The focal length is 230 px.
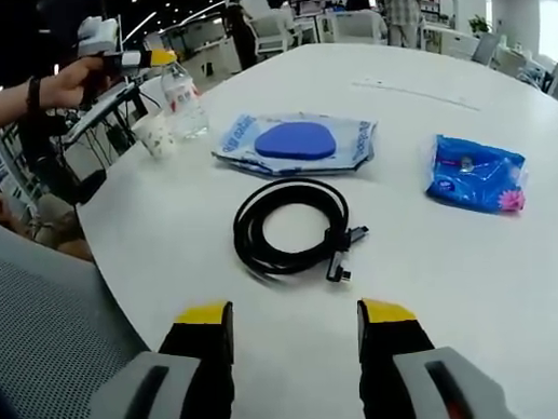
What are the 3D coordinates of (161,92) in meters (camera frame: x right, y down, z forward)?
(-1.008, -0.975, 1.563)

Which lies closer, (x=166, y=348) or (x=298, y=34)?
(x=166, y=348)

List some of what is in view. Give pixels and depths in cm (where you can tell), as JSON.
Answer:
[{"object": "clear water bottle", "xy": [185, 103]}, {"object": "blue packet", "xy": [474, 173], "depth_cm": 17.3}, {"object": "round white table", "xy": [549, 275]}, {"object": "coiled black cable", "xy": [290, 227]}, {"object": "paper cup", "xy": [155, 135], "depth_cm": 34.0}]

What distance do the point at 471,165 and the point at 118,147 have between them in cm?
191.0

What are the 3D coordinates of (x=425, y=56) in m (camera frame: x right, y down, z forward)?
(0.524, -0.560, 0.565)

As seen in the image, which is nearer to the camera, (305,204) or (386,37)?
(305,204)

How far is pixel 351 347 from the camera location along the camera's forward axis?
5.12 inches

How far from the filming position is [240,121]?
32.7cm

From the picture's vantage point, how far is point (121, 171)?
1.332 ft

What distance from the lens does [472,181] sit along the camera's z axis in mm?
173

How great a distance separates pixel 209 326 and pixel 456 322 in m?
0.164

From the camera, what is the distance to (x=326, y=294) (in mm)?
161

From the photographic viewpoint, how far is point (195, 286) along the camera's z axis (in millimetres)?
190

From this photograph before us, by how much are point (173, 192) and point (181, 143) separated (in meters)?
0.151

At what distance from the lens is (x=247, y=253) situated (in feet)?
0.616

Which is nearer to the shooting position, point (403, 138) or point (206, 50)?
point (403, 138)

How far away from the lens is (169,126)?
0.363m

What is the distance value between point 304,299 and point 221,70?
5026 millimetres
